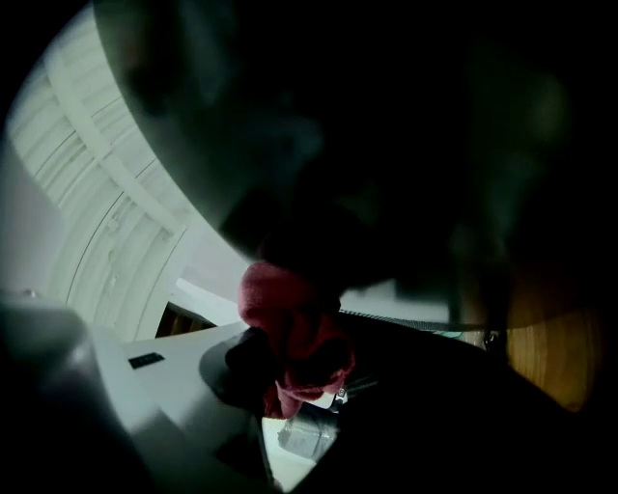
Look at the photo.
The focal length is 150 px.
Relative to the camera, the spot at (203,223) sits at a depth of 1.41 metres.
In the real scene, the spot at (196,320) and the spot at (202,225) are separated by 1.12 metres, point to point.
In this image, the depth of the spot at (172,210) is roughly 1.23 metres.
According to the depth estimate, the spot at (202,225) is 1.40 metres from the camera.
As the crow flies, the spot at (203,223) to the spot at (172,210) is 0.39 metres.
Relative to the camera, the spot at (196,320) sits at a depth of 1.36 metres.
